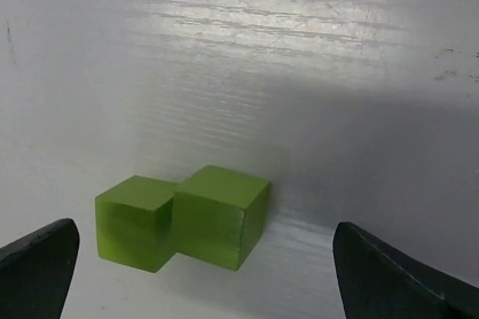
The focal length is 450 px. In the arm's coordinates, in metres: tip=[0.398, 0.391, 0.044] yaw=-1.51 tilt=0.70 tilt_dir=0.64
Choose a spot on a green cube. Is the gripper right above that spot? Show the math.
Green cube: at (219, 205)
Going straight down, the gripper lands at: (203, 232)
Gap right in the image ≈ 0.007 m
Gap up in the image ≈ 0.011 m
Image right, in the arm's axes = (cos(yaw), sin(yaw)) = (cos(-1.51), sin(-1.51)) = (0.061, -0.998)
Image up, in the arm's axes = (-sin(yaw), cos(yaw)) = (0.998, 0.061)
Move = gap right × image right + gap up × image up = 0.007 × (0.061, -0.998) + 0.011 × (0.998, 0.061) = (0.011, -0.006) m
Goal = tip + move = (0.398, 0.391) + (0.011, -0.006) = (0.409, 0.385) m
Distance to move = √(0.011² + (-0.006)²) = 0.013 m
Lined up (within 0.02 m)? 0.013 < 0.02, so yes
